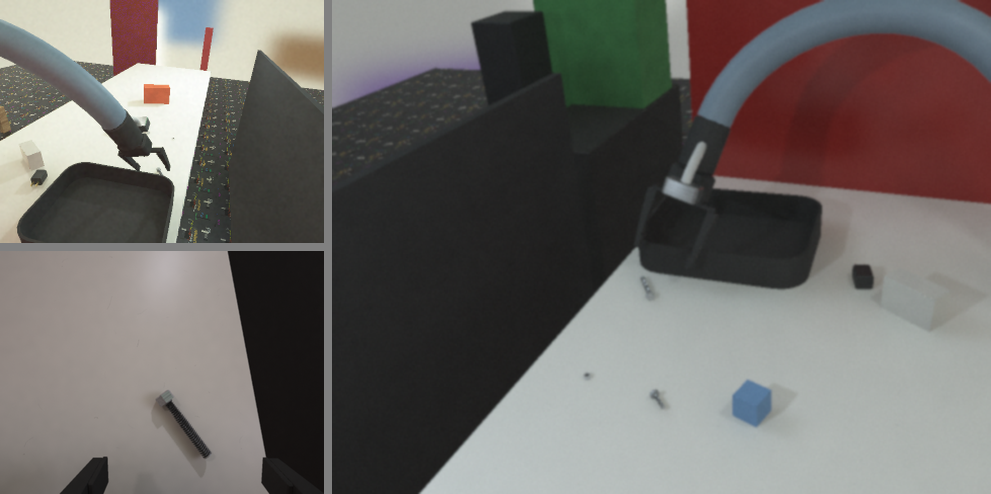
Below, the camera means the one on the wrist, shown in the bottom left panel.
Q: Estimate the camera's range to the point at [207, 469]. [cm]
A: 15.3
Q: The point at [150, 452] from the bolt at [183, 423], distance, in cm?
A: 3.2
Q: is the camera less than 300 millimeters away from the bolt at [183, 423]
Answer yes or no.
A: Yes.
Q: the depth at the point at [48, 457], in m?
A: 0.130
